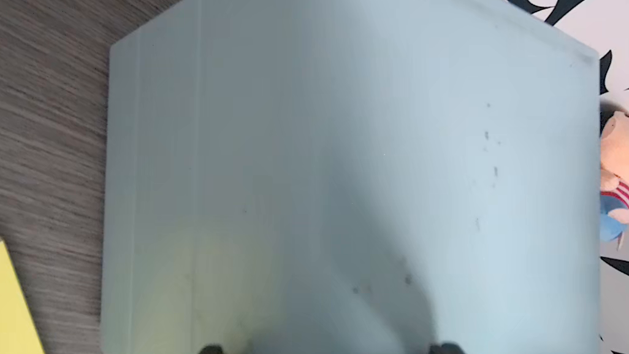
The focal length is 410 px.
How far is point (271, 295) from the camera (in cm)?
7.8
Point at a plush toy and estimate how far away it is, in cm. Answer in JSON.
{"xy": [628, 144], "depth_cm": 55.5}
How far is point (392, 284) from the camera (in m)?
0.079
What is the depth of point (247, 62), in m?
0.091
